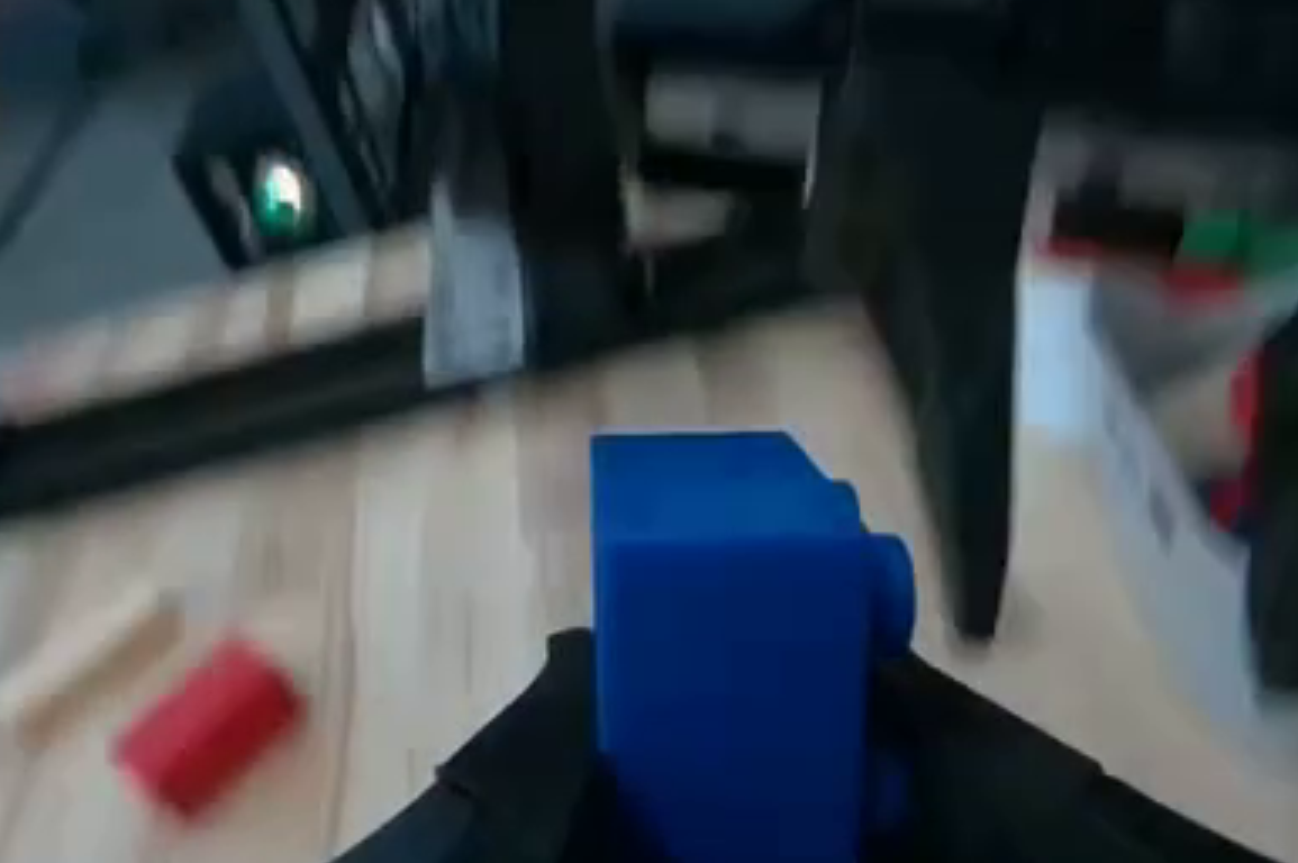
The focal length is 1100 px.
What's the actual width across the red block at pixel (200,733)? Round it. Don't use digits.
four centimetres

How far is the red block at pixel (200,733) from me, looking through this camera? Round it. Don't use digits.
thirty-eight centimetres

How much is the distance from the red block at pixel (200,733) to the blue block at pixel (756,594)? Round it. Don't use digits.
thirty-four centimetres

